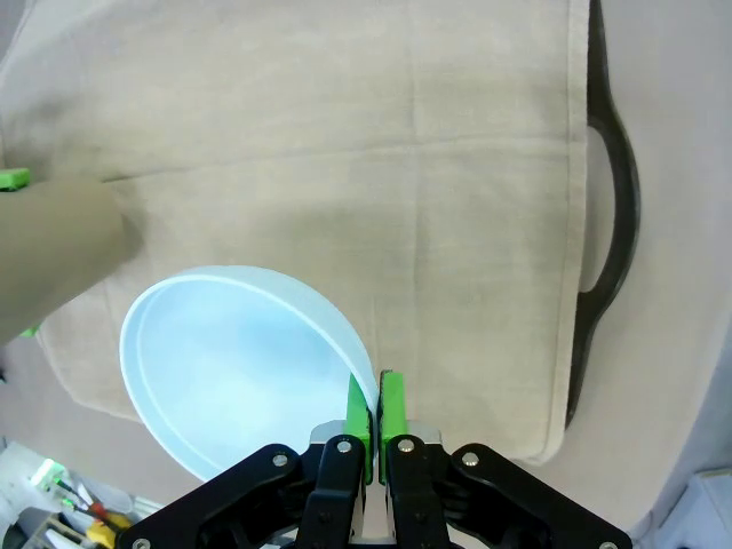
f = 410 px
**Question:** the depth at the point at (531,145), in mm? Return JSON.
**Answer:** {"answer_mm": 188}

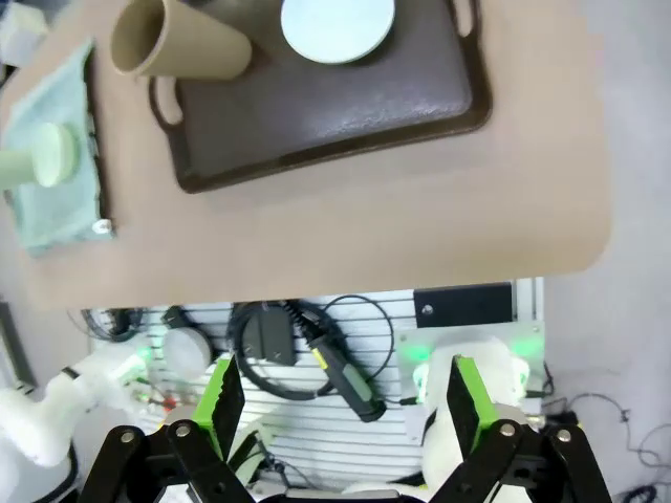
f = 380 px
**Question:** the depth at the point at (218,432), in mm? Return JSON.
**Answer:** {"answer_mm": 104}

